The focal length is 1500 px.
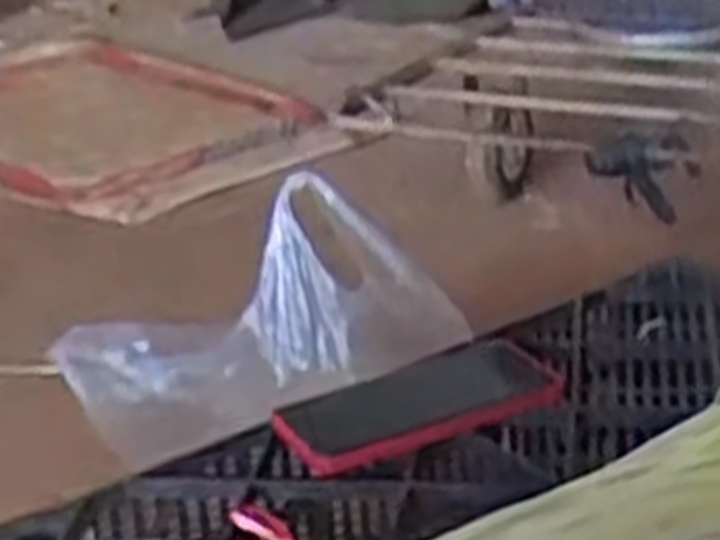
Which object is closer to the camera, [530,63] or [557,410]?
[557,410]

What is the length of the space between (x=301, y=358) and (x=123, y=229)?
2.966 feet

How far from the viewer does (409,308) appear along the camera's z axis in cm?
104.2

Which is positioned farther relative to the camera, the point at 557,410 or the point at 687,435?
the point at 557,410

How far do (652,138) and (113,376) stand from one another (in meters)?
0.636

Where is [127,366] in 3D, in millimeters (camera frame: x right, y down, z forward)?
(-163, 67, 1071)

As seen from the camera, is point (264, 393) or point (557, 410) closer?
point (557, 410)

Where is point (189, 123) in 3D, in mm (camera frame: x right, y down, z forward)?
(-250, -216, 2216)

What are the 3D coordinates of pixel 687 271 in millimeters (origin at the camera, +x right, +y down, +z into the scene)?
(235, 1, 1067)

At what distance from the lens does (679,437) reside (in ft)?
2.591

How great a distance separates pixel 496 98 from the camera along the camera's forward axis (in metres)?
1.779

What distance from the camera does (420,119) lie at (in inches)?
68.12

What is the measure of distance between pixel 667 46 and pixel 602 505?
1.209m

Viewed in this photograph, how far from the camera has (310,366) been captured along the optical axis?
1.042 metres

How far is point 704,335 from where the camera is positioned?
101.2cm

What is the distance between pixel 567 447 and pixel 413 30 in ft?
5.852

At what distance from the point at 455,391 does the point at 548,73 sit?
0.948 meters

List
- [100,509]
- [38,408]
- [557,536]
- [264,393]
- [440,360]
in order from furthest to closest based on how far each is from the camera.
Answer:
1. [38,408]
2. [264,393]
3. [440,360]
4. [100,509]
5. [557,536]

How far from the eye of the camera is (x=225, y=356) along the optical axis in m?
1.069

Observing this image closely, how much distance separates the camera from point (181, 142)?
214.6 centimetres

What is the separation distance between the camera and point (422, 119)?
1.737 meters

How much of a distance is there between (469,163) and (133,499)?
106.3cm

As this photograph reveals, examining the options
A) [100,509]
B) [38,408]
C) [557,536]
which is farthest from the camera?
[38,408]
